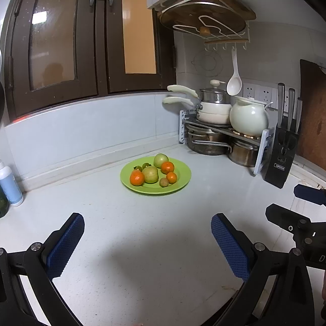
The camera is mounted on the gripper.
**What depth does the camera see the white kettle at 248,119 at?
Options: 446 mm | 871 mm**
446 mm

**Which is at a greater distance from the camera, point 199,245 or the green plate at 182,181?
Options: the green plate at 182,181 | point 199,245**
the green plate at 182,181

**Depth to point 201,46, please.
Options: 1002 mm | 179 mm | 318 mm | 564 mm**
564 mm

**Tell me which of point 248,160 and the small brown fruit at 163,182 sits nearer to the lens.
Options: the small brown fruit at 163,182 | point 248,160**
the small brown fruit at 163,182

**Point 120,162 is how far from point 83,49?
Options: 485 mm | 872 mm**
485 mm

